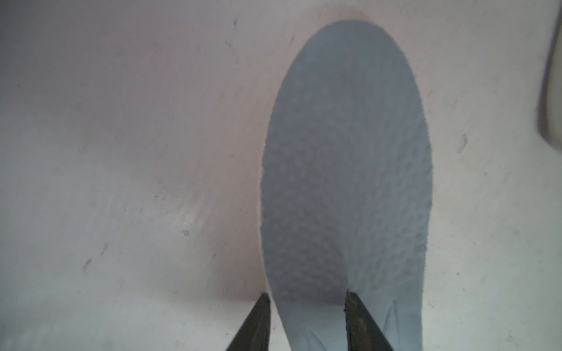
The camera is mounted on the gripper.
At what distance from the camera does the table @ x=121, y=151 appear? Roughly 3.2 in
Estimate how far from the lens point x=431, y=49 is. Roughly 3.6 in
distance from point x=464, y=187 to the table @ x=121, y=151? Roughly 6.7 in
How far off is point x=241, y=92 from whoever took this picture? Roughly 3.3 in
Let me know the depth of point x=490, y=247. Roughly 4.7 in
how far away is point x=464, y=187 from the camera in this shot Roughly 4.3 in
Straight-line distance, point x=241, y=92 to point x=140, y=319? Roughly 4.4 in
